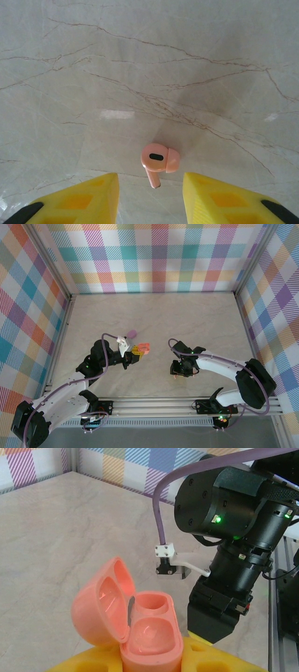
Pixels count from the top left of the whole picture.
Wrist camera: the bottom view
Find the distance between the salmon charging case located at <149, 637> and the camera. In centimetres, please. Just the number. 7.9
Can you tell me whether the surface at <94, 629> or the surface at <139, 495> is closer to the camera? surface at <94, 629>
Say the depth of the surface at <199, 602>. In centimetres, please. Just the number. 26.7
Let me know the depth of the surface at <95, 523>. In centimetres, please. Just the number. 55.4
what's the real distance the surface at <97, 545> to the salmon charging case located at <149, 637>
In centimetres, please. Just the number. 42.3
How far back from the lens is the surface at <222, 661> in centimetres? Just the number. 6.6
